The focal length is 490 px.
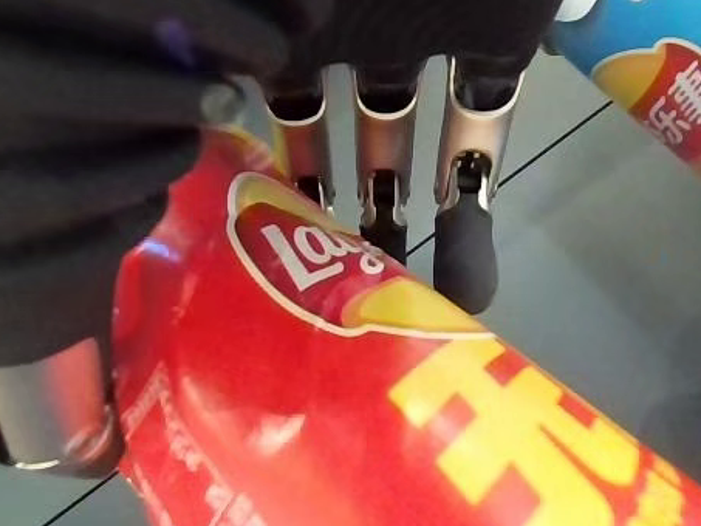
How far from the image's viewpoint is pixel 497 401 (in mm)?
82

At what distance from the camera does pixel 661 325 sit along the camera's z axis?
0.290 metres

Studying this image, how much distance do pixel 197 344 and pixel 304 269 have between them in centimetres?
2.4

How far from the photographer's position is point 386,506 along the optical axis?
7.3cm

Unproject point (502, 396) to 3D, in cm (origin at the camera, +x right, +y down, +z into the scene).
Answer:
(2.6, 2.3, 8.3)

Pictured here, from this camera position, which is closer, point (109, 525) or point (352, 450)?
point (352, 450)

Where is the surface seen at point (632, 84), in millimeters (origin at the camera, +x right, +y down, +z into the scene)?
(90, -57, 159)

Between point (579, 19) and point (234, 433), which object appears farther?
point (579, 19)

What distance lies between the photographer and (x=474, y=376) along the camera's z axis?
8.4 centimetres

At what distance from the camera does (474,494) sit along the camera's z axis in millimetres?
72

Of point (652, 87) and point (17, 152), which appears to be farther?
point (652, 87)

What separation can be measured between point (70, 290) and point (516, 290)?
0.271 meters

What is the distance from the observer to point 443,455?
7.5cm

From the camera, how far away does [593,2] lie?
153mm

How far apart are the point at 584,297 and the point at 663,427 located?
8.0cm

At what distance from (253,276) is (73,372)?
3.4 cm

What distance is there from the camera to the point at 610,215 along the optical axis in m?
0.313

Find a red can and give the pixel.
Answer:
(398, 446)
